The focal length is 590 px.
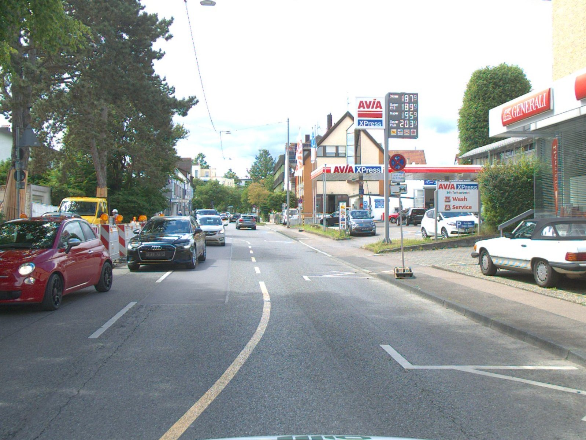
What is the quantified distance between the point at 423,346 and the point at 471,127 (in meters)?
69.3

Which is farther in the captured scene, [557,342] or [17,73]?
[17,73]

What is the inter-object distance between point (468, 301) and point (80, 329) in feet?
20.5

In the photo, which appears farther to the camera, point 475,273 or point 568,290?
point 475,273

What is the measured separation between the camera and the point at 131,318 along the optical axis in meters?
8.68

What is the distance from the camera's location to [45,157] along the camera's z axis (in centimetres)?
4270

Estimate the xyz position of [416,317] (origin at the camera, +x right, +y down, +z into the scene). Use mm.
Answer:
(1919, 1450, 9213)

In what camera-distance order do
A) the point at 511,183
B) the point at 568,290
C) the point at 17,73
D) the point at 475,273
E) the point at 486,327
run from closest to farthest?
the point at 486,327 → the point at 568,290 → the point at 475,273 → the point at 17,73 → the point at 511,183

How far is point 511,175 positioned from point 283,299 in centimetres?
1705

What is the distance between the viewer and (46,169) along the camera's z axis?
43.0m

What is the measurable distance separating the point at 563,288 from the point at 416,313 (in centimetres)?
359

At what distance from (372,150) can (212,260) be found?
190 feet

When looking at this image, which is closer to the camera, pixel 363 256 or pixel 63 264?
pixel 63 264

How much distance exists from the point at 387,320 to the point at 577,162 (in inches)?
376

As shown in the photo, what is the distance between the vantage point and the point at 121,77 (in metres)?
22.9

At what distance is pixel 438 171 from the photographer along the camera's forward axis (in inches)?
1797

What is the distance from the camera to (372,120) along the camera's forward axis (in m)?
25.6

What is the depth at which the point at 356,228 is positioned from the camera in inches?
1399

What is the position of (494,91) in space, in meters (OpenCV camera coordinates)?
(24.28, -14.81, 71.28)

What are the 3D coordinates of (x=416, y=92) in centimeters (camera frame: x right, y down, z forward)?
(539, -530, 2575)

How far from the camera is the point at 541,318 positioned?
8443 mm

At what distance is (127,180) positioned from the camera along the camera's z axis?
5707cm

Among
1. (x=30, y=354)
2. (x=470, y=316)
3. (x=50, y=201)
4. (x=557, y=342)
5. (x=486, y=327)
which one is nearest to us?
(x=30, y=354)
